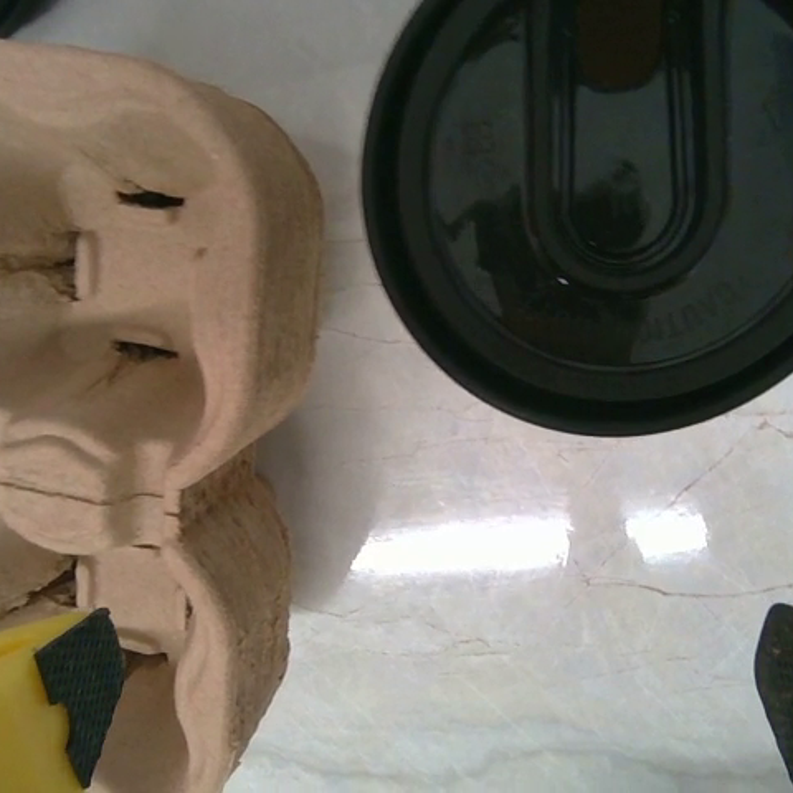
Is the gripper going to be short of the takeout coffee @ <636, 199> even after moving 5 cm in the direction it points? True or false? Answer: False.
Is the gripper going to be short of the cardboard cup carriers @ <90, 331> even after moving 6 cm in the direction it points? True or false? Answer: True.
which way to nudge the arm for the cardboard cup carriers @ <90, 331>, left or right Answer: left
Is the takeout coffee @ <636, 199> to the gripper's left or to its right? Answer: right
